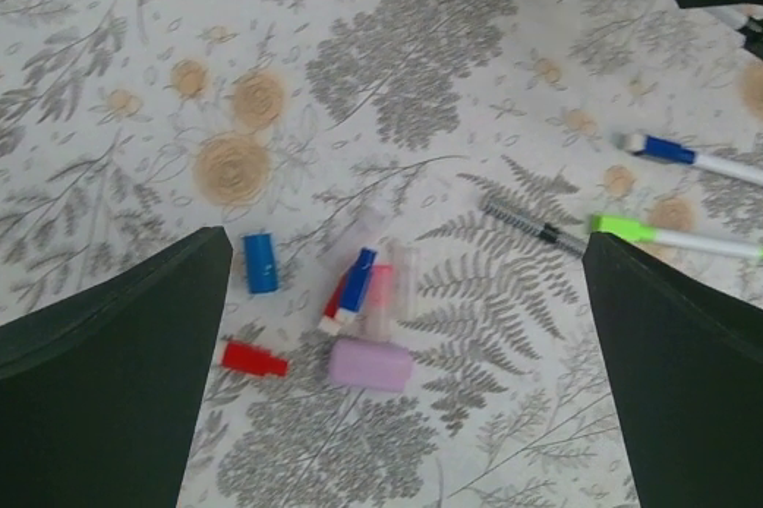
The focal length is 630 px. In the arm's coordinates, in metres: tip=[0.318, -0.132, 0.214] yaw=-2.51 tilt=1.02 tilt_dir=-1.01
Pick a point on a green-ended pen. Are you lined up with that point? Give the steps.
Green-ended pen: pixel (674, 239)
Going straight down, the gripper lands at: (371, 248)
Gap right in the picture ~ 0.176 m
Gap up in the picture ~ 0.006 m
Picture right, in the arm's axes = (cos(yaw), sin(yaw)) = (cos(-2.51), sin(-2.51)) = (-0.807, -0.590)
Picture up, in the arm's axes = (-sin(yaw), cos(yaw)) = (0.590, -0.807)
Move = gap right * picture right + gap up * picture up = 0.176 * (-0.807, -0.590) + 0.006 * (0.590, -0.807) = (-0.138, -0.109) m
Goal = tip + move = (0.318, -0.132) + (-0.138, -0.109) = (0.180, -0.241) m
Distance to move = sqrt((-0.138)**2 + (-0.109)**2) = 0.176 m
Lined up (within 0.02 m)? 0.176 >= 0.02, so no
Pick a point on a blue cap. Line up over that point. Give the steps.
Blue cap: pixel (261, 261)
Going straight down, the gripper lands at: (371, 248)
Gap right in the picture ~ -0.057 m
Gap up in the picture ~ -0.007 m
Picture right, in the arm's axes = (cos(yaw), sin(yaw)) = (cos(-2.51), sin(-2.51)) = (-0.807, -0.590)
Picture up, in the arm's axes = (-sin(yaw), cos(yaw)) = (0.590, -0.807)
Move = gap right * picture right + gap up * picture up = -0.057 * (-0.807, -0.590) + (-0.007) * (0.590, -0.807) = (0.042, 0.039) m
Goal = tip + move = (0.318, -0.132) + (0.042, 0.039) = (0.360, -0.093) m
Distance to move = sqrt(0.042**2 + 0.039**2) = 0.057 m
Lined up to begin with (within 0.02 m)? 0.057 >= 0.02, so no
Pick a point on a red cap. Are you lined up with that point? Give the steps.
Red cap: pixel (254, 359)
Going straight down, the gripper lands at: (371, 248)
Gap right in the picture ~ -0.060 m
Gap up in the picture ~ -0.058 m
Picture right, in the arm's axes = (cos(yaw), sin(yaw)) = (cos(-2.51), sin(-2.51)) = (-0.807, -0.590)
Picture up, in the arm's axes = (-sin(yaw), cos(yaw)) = (0.590, -0.807)
Move = gap right * picture right + gap up * picture up = -0.060 * (-0.807, -0.590) + (-0.058) * (0.590, -0.807) = (0.014, 0.082) m
Goal = tip + move = (0.318, -0.132) + (0.014, 0.082) = (0.332, -0.050) m
Distance to move = sqrt(0.014**2 + 0.082**2) = 0.083 m
Lined up (within 0.02 m)? 0.083 >= 0.02, so no
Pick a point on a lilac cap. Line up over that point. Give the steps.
Lilac cap: pixel (366, 365)
Going straight down, the gripper lands at: (371, 248)
Gap right in the picture ~ -0.001 m
Gap up in the picture ~ -0.060 m
Picture right, in the arm's axes = (cos(yaw), sin(yaw)) = (cos(-2.51), sin(-2.51)) = (-0.807, -0.590)
Picture up, in the arm's axes = (-sin(yaw), cos(yaw)) = (0.590, -0.807)
Move = gap right * picture right + gap up * picture up = -0.001 * (-0.807, -0.590) + (-0.060) * (0.590, -0.807) = (-0.035, 0.049) m
Goal = tip + move = (0.318, -0.132) + (-0.035, 0.049) = (0.283, -0.083) m
Distance to move = sqrt((-0.035)**2 + 0.049**2) = 0.060 m
Lined up to begin with (within 0.02 m)? 0.060 >= 0.02, so no
